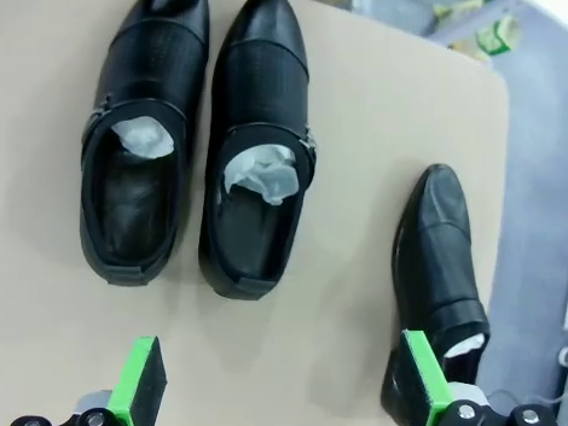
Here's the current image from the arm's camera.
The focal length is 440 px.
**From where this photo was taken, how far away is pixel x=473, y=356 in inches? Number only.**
14.4

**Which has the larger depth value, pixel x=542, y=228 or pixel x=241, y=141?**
pixel x=542, y=228

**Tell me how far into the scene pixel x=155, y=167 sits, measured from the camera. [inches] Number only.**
13.5

